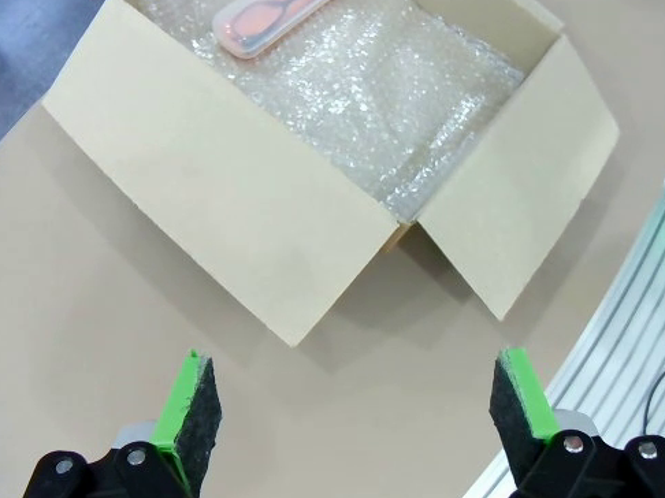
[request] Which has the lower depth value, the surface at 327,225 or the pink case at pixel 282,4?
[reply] the surface at 327,225
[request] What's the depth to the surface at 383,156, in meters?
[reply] 0.461 meters
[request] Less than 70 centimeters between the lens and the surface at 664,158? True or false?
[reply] true
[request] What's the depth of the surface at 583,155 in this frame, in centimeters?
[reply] 41.7 centimeters
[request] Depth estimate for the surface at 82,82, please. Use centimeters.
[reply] 40.4 centimeters
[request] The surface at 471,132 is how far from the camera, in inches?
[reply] 18.8 inches
